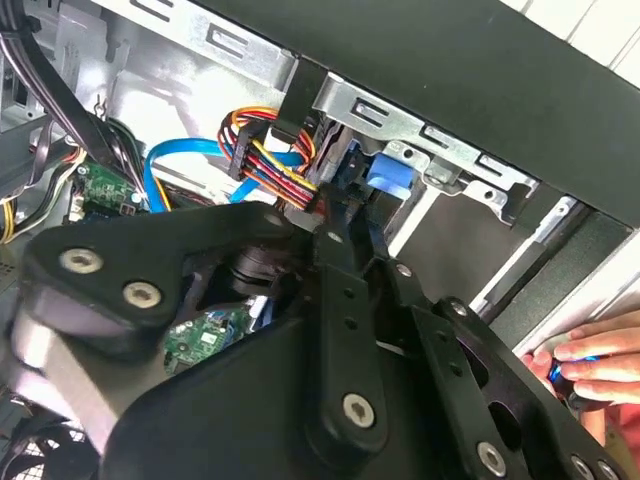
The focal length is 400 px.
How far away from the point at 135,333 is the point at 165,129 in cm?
26.7

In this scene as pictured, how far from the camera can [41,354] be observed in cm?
6.8

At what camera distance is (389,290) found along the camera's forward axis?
4.51 inches

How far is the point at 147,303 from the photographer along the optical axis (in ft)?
0.220

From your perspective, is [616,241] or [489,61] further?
[616,241]

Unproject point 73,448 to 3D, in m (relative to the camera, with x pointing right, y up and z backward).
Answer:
(-0.208, -0.179, -0.334)

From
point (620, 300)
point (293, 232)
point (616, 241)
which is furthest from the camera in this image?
point (620, 300)

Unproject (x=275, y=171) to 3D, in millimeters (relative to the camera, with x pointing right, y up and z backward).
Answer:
(-16, 25, -152)

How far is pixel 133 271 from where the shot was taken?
7.2 cm

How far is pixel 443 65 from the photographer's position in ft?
0.372

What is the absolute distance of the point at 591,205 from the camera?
0.440ft

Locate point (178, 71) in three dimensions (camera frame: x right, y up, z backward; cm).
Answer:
(-9.7, 11.7, -27.5)

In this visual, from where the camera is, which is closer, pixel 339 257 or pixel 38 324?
pixel 38 324

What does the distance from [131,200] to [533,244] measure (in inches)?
10.87

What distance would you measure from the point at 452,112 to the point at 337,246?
54 millimetres

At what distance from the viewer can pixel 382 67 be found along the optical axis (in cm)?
11.4

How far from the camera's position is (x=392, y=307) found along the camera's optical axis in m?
0.109

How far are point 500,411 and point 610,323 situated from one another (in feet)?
1.203

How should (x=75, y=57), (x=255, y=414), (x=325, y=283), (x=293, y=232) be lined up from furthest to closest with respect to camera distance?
(x=75, y=57), (x=293, y=232), (x=325, y=283), (x=255, y=414)

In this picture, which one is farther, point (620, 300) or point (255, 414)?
point (620, 300)

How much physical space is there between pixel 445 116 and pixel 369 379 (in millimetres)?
85

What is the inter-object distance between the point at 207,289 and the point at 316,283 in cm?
2.8

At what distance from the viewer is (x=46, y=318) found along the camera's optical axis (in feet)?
0.211
